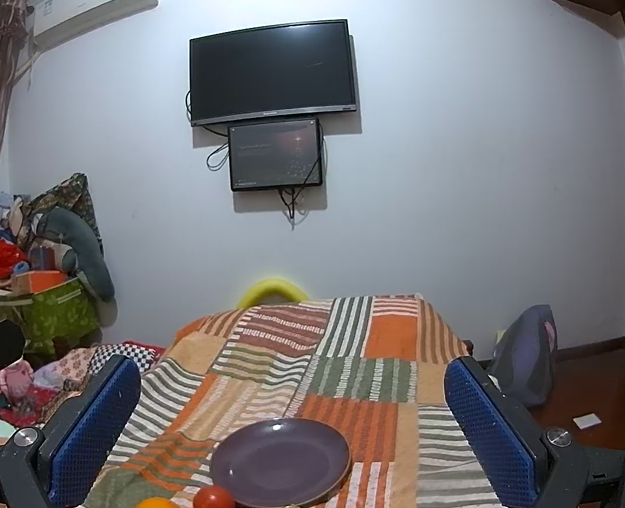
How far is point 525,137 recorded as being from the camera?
1425 mm

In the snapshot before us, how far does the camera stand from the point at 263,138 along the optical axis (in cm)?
144.1

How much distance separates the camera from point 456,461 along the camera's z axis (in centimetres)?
41.4

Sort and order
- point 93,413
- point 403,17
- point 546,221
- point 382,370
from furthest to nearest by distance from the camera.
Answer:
1. point 546,221
2. point 403,17
3. point 382,370
4. point 93,413

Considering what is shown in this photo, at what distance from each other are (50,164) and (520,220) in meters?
2.48

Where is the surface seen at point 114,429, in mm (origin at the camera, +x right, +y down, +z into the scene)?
(-57, 51, 84)

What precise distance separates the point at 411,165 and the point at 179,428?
1.35 m

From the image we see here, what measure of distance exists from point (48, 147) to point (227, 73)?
115.6 cm

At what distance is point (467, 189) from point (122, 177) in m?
1.64

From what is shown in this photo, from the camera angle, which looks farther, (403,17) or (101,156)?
(101,156)

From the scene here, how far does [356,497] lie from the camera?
0.37 m

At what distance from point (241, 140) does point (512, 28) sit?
1.46m

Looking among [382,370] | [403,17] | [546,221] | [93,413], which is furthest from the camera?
[546,221]

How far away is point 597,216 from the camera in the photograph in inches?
57.19

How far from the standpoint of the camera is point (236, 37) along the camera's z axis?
1379mm

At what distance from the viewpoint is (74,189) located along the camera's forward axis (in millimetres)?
1517

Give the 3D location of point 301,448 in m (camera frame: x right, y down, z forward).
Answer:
(-0.013, 0.281, 0.467)

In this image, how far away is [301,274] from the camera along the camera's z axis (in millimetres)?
1612

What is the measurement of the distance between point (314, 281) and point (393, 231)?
1.359 ft

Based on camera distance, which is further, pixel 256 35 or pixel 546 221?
pixel 546 221

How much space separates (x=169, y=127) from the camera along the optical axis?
1532mm

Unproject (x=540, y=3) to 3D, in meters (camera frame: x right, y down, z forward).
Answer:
(1.240, -1.330, 1.276)
